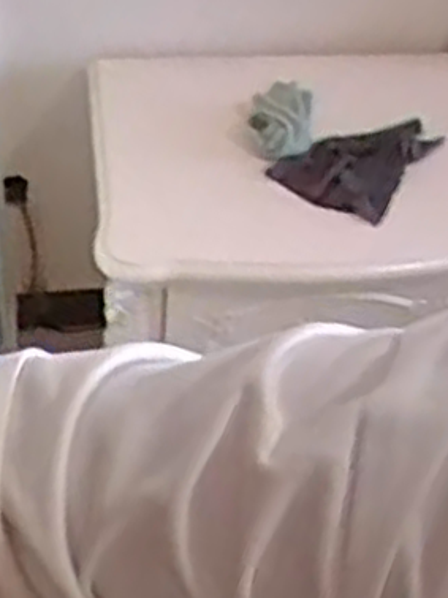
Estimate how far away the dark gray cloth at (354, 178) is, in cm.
140.4
